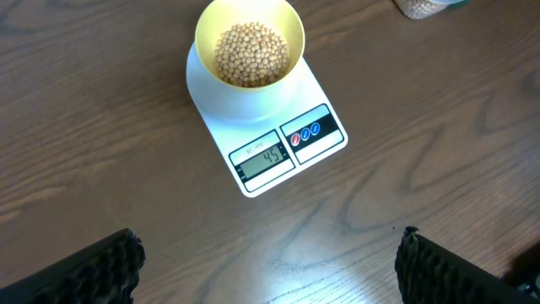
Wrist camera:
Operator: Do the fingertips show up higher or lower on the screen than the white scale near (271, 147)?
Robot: lower
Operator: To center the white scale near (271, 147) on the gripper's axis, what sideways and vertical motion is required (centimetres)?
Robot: left: 0.1 centimetres, down: 7.3 centimetres
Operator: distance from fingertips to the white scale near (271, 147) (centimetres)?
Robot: 25.0 centimetres
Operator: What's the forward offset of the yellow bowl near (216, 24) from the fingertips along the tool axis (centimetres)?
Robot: 28.5 centimetres
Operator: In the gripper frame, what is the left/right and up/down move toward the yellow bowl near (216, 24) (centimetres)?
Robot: left: 6.6 centimetres, up: 6.6 centimetres
